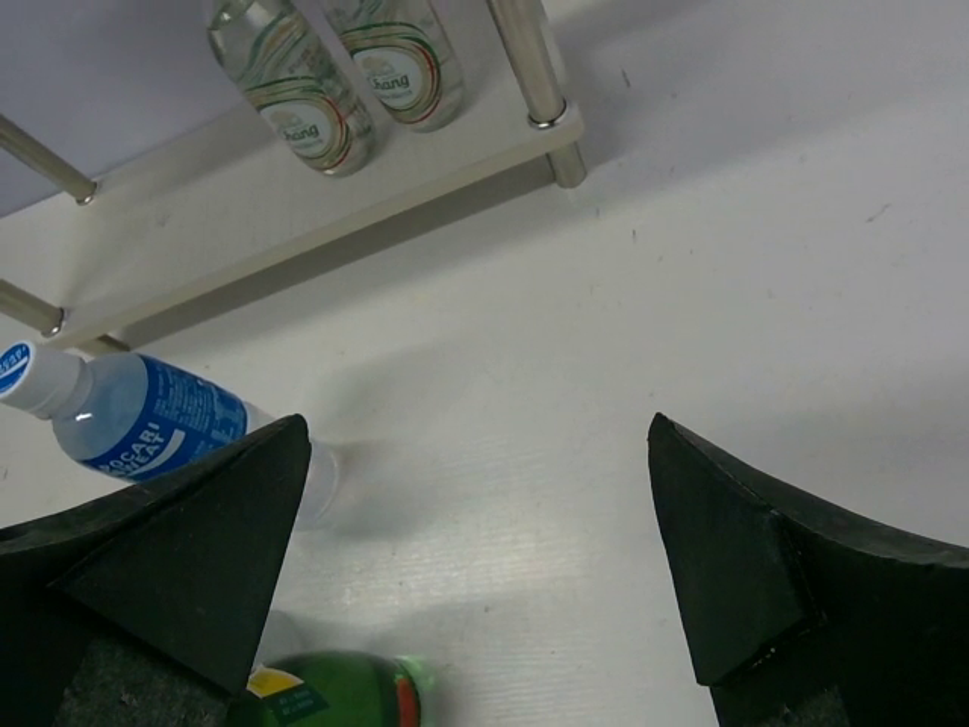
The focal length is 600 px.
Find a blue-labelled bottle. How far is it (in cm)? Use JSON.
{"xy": [132, 417], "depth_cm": 28.3}
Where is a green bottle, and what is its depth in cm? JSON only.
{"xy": [327, 688], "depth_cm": 26.7}
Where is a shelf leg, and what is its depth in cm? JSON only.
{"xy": [547, 114], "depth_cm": 39.8}
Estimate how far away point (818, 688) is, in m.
0.07
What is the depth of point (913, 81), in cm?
39.4
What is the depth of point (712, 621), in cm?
10.3
